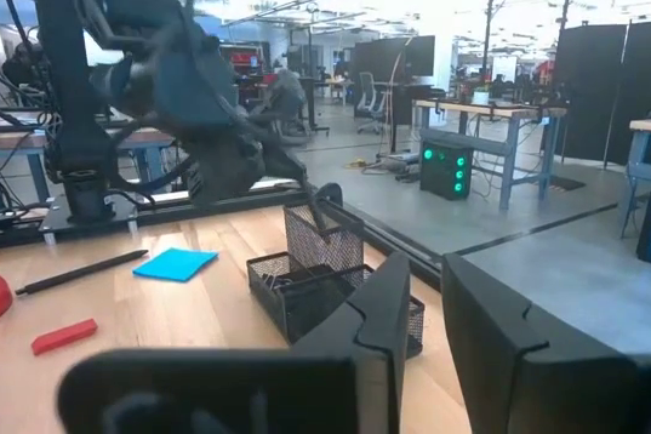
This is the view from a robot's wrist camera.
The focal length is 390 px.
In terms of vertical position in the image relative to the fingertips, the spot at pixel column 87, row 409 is further down.
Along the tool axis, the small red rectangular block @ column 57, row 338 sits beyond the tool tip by 21.0 cm.
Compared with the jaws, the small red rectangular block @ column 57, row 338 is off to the left.
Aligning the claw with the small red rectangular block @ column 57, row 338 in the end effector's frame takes 32.2 cm to the left and 18.7 cm down.
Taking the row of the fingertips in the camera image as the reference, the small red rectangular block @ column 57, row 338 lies below it.
